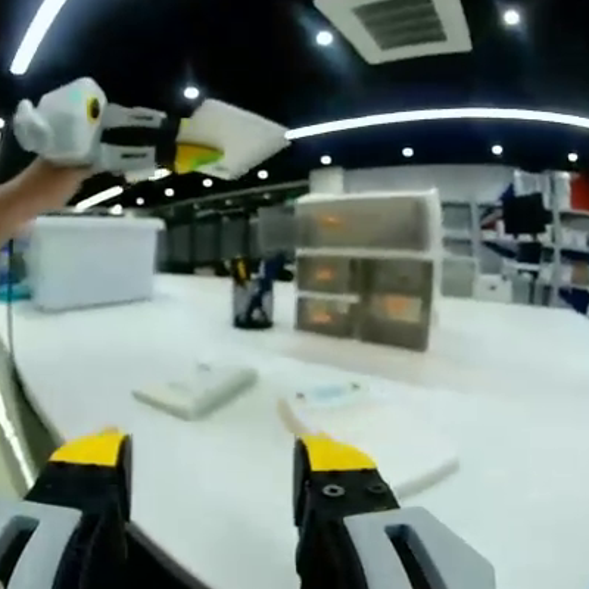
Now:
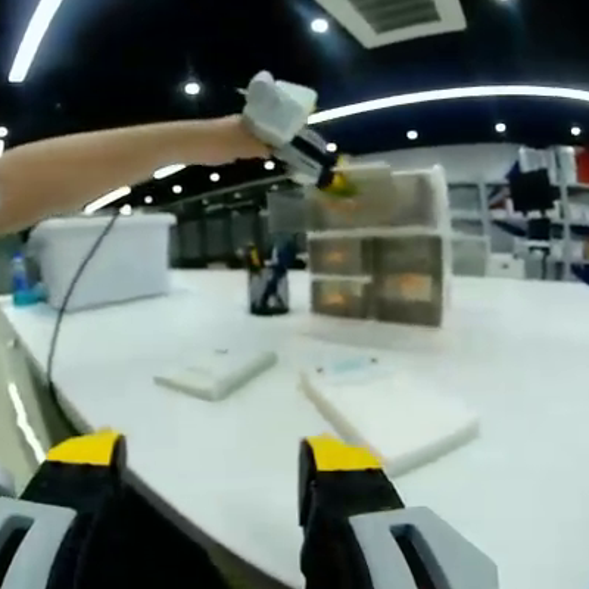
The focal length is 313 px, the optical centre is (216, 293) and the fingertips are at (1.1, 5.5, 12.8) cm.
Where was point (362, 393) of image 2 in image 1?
[343, 421]
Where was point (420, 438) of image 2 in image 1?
[402, 468]
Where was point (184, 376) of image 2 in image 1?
[162, 391]
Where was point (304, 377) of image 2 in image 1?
[283, 403]
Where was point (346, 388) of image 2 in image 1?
[326, 415]
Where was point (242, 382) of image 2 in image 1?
[220, 402]
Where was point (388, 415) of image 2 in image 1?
[370, 443]
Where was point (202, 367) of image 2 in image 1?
[181, 383]
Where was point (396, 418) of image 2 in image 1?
[379, 447]
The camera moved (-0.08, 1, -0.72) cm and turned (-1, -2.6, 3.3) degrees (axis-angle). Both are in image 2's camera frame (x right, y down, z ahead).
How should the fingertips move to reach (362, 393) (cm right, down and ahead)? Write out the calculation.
In image 1: (343, 421)
Lens distortion: too large to triangulate
Depth by eye ≈ 21.2 cm
Right of the camera ≈ 11.2 cm
Down from the camera ≈ 7.7 cm
From the fingertips = (right, down, depth) - fingertips = (11.2, 7.7, 21.2) - (1.1, 5.5, 12.8) = (10.1, 2.2, 8.4) cm
Is that point where the fingertips would close? no
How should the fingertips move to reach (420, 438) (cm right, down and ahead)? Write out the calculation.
In image 1: (402, 468)
Lens distortion: too large to triangulate
Depth by eye ≈ 14.4 cm
Right of the camera ≈ 12.3 cm
Down from the camera ≈ 8.7 cm
From the fingertips = (right, down, depth) - fingertips = (12.3, 8.7, 14.4) - (1.1, 5.5, 12.8) = (11.2, 3.2, 1.6) cm
Is that point where the fingertips would close? no
